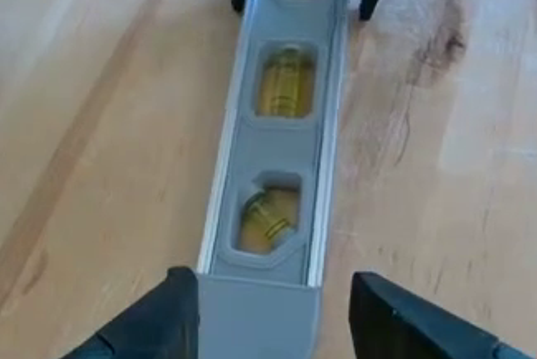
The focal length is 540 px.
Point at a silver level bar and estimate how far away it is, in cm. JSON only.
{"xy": [258, 287], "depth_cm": 16.5}
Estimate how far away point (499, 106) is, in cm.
19.4
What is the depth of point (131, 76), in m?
0.23
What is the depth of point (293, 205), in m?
0.18
